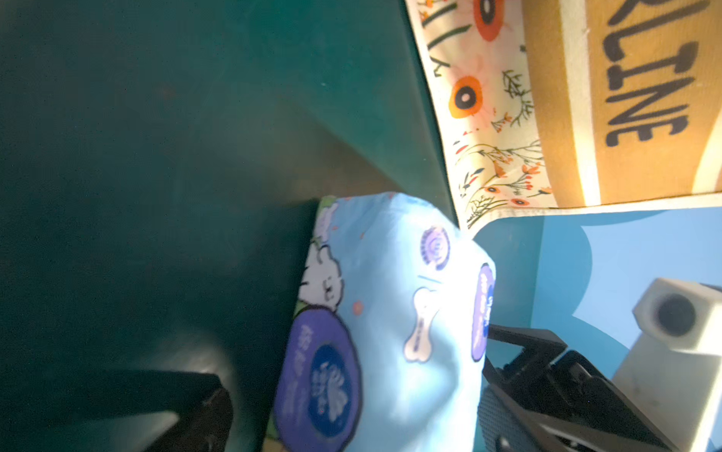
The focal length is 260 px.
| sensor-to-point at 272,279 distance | 103 millimeters |
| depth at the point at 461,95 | 184 millimeters |
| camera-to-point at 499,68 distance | 155 millimeters |
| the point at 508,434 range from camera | 72 millimeters |
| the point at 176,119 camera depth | 76 millimeters |
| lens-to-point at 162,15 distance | 72 millimeters |
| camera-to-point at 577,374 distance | 187 millimeters |
